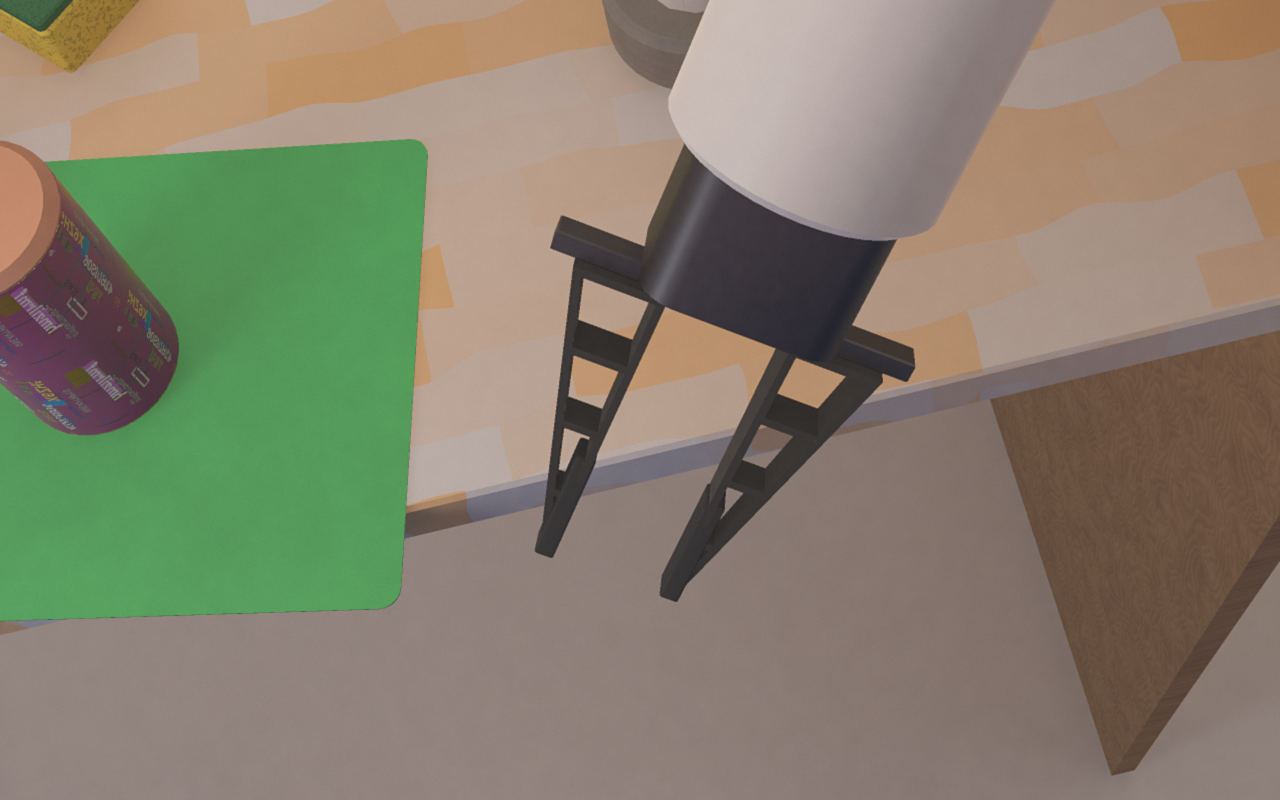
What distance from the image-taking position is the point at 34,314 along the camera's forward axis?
23.68 inches

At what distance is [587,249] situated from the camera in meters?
0.449

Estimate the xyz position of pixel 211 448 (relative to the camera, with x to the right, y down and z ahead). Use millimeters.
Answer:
(-169, 19, 682)

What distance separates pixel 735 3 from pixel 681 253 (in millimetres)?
63

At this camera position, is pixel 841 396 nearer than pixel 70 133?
Yes

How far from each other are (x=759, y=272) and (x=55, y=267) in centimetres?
28.6

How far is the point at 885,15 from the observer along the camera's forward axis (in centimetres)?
37.5

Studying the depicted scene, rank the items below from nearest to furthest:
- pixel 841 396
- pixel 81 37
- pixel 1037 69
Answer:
1. pixel 841 396
2. pixel 1037 69
3. pixel 81 37

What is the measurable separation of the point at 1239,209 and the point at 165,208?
0.437 metres

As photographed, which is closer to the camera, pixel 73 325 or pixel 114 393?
pixel 73 325

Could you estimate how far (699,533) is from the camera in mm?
494

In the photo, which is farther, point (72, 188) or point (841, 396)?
point (72, 188)

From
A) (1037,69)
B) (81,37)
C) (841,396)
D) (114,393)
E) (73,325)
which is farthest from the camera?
(81,37)

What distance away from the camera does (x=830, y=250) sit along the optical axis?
0.422 m

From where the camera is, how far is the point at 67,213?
0.600 metres

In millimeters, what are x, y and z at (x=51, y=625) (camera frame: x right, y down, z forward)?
(-556, 213, 1635)

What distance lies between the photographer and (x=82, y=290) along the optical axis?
61.5 cm

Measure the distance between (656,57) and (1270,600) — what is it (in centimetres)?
102.1

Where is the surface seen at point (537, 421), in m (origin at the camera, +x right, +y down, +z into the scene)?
(-0.040, 0.008, 0.671)

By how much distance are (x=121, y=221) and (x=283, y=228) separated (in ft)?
0.235

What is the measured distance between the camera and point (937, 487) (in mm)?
1586

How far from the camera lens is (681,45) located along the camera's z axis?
2.274ft
